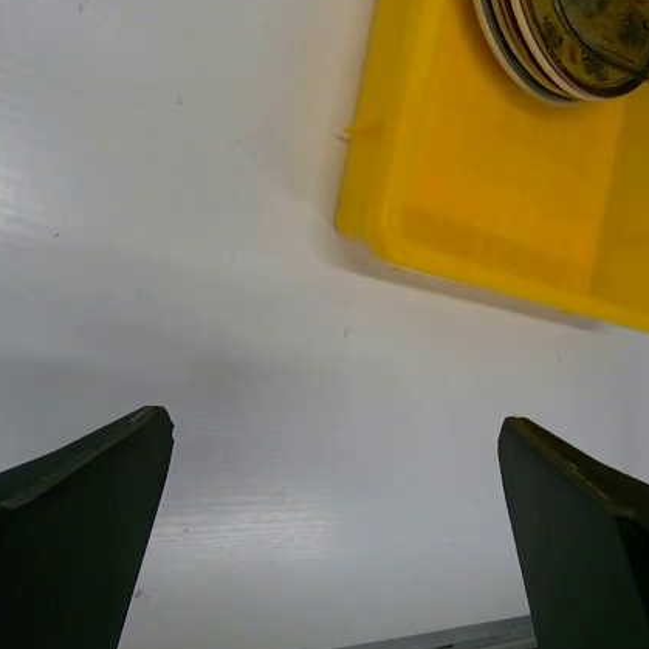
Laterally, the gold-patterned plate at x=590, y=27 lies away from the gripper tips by 5.4 inches to the right.
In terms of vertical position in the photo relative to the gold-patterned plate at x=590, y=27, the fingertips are further down.
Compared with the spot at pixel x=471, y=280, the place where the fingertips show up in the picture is lower.
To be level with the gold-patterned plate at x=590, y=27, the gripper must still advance 11.2 inches.
